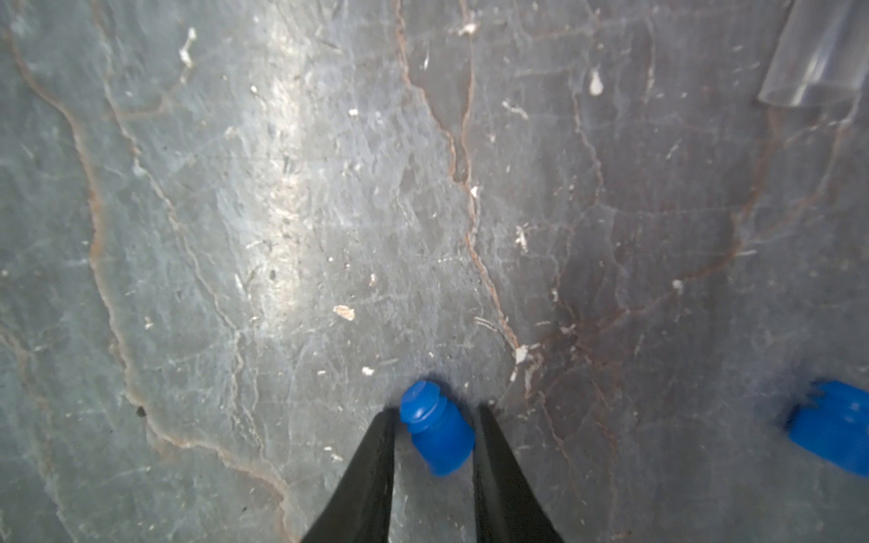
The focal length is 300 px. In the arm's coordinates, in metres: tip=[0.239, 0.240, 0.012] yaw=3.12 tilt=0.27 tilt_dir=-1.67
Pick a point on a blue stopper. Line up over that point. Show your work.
Blue stopper: at (437, 429)
Going straight down, the gripper lands at: (429, 436)
Gap right in the picture ≈ 0.002 m
Gap up in the picture ≈ 0.007 m
Picture right, in the arm's axes = (cos(yaw), sin(yaw)) = (cos(3.12), sin(3.12)) = (-1.000, 0.022)
Picture up, in the arm's axes = (-sin(yaw), cos(yaw)) = (-0.022, -1.000)
Move = gap right × picture right + gap up × picture up = 0.002 × (-1.000, 0.022) + 0.007 × (-0.022, -1.000) = (-0.002, -0.007) m
New position = tip + move = (0.239, 0.240) + (-0.002, -0.007) = (0.237, 0.233) m
Distance to move = √((-0.002)² + (-0.007)²) = 0.007 m
Lined up to begin with (within 0.02 m)? 0.007 < 0.02, so yes
